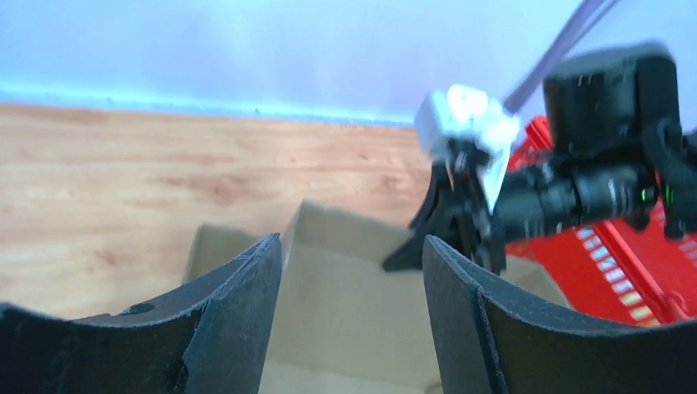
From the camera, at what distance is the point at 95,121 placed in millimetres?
483

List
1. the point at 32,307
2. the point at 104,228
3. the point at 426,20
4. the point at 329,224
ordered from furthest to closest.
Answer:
the point at 426,20, the point at 104,228, the point at 32,307, the point at 329,224

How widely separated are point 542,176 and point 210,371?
0.799 feet

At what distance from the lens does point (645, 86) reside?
209 millimetres

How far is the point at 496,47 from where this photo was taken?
0.732m

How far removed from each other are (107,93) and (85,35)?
91 mm

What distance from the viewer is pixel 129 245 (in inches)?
16.22

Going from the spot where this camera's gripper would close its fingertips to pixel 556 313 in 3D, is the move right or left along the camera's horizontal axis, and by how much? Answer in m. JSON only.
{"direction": "right", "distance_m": 0.044}

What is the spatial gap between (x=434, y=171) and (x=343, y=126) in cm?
46.1

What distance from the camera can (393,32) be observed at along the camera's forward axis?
0.607m

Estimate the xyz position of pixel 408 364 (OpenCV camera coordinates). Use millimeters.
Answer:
(63, 191, 411)

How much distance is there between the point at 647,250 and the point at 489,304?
2.580 ft

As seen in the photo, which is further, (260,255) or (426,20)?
(426,20)

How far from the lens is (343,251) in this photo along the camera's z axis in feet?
1.016

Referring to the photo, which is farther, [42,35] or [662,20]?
[662,20]

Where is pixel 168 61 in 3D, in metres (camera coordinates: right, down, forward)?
(-0.268, -0.200, 0.509)

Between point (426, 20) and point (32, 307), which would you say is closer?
point (32, 307)

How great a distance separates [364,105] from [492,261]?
1.781 ft

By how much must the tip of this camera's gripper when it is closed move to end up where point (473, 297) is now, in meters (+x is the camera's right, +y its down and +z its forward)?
(0.031, 0.007, -0.062)

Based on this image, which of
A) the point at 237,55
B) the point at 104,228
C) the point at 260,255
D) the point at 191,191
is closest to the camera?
the point at 260,255

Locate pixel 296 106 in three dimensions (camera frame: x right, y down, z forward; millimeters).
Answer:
(-111, -178, 671)

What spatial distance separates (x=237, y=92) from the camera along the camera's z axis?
1.955ft

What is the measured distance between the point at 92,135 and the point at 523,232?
1.738 ft

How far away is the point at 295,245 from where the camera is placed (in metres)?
0.302

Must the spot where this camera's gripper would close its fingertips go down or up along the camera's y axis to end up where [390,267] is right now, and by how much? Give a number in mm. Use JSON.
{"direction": "down", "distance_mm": 43}

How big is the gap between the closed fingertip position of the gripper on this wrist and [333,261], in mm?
171

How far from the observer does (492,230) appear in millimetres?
233
